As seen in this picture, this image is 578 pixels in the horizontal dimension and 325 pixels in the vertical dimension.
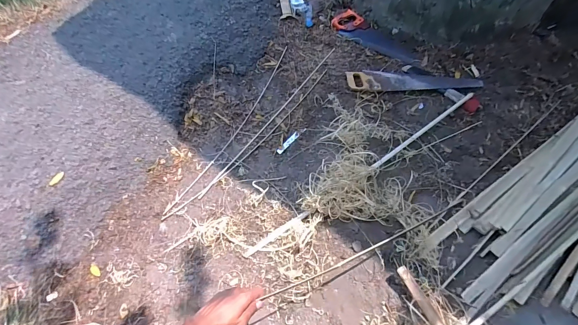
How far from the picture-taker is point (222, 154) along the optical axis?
3.421ft

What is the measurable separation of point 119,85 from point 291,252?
95.4cm

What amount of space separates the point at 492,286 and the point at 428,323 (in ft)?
0.760

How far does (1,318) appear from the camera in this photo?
0.752m

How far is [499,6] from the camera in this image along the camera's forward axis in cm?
108.2

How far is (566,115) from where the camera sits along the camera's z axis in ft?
3.239

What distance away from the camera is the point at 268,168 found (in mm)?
1016

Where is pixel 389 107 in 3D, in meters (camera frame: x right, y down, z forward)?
(0.405, -0.223, 1.129)

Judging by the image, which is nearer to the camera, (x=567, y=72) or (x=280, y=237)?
(x=280, y=237)

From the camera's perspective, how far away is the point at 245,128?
110.6 cm

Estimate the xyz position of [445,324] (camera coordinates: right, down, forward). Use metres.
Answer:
(0.394, 0.407, 0.701)

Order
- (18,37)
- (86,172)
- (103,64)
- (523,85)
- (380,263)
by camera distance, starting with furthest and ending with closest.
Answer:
(18,37), (103,64), (523,85), (86,172), (380,263)

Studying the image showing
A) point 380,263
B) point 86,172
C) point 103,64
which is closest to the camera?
point 380,263

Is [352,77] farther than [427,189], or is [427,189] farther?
[352,77]

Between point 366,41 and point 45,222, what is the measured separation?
4.705 feet

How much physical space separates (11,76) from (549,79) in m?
2.186

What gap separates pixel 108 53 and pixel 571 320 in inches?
72.39

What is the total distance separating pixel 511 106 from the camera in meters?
1.055

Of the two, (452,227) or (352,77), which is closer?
(452,227)

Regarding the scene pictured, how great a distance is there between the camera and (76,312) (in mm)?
777

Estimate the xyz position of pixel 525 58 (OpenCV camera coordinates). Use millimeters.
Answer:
(917, -404, 1084)

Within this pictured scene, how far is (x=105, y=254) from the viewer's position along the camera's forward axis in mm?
862

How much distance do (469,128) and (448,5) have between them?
547mm
